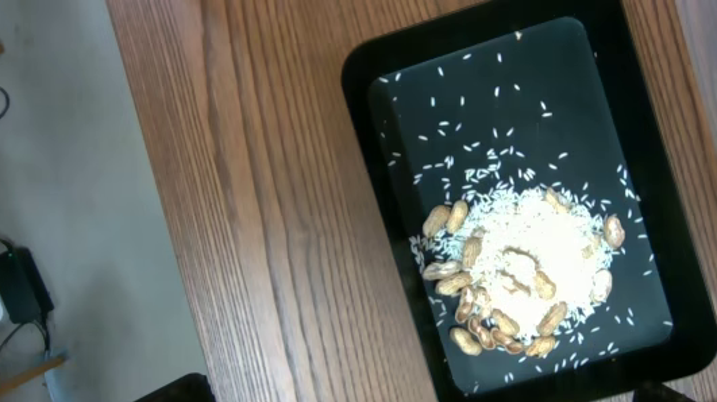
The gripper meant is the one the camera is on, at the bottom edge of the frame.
(1) Along the gripper's forward direction, how far do the fingertips have left to the black tray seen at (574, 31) in centimetres? Return JSON.
Solution: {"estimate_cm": 28.0}
(2) Do we move right or left to line up with the black tray? Return JSON.
Solution: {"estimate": "right"}
